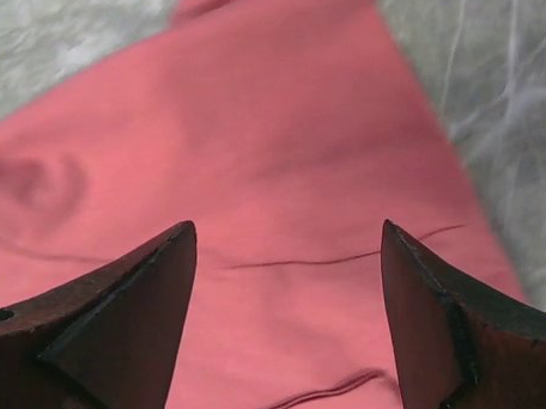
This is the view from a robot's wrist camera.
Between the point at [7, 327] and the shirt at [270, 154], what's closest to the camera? The point at [7, 327].
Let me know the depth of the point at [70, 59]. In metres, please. 0.197 metres.
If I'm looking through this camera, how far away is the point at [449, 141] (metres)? 0.180 metres.
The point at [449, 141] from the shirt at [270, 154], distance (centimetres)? 7.2 centimetres.
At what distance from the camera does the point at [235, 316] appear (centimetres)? 22.3 centimetres.
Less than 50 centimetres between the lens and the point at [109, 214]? Yes.
